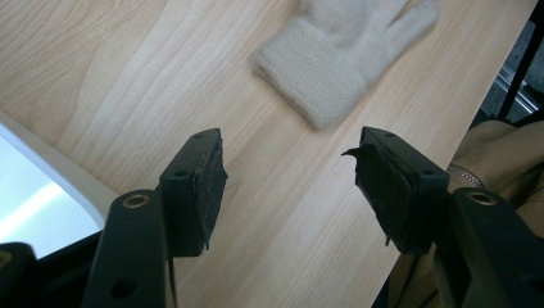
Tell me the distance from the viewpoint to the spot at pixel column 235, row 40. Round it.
The distance from the camera to the spot at pixel column 235, row 40 is 8 inches.
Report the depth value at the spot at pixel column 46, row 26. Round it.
In camera coordinates, the spot at pixel column 46, row 26 has a depth of 7 inches.
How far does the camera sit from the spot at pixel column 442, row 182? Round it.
The spot at pixel column 442, row 182 is at a depth of 3 inches.
